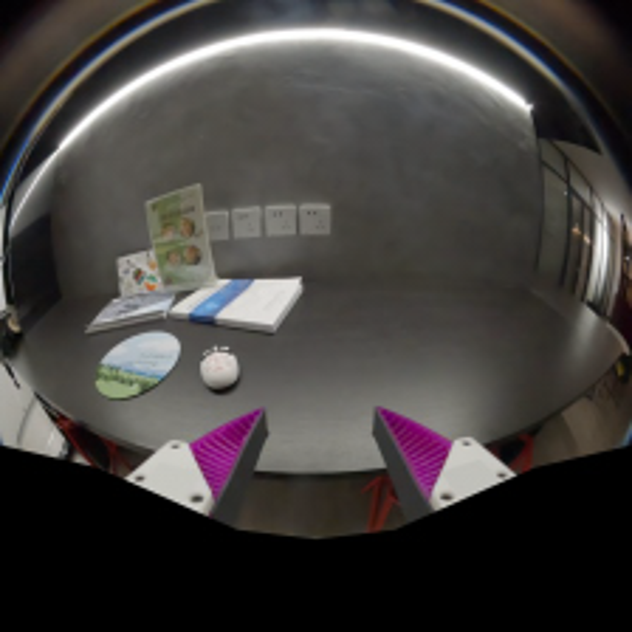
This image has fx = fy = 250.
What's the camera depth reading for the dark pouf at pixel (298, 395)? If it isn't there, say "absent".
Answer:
absent
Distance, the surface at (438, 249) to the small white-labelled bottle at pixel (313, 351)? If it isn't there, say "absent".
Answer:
absent
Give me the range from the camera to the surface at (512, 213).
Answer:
Relative to the camera, the surface at (512, 213) sits at a depth of 25.4 inches.
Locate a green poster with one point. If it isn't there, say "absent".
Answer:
(179, 227)
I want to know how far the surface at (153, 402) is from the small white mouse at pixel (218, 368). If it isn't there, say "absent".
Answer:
Between the surface at (153, 402) and the small white mouse at pixel (218, 368), the distance is 5.2 inches.
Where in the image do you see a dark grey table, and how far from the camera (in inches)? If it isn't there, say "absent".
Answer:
(396, 354), 17.1 inches
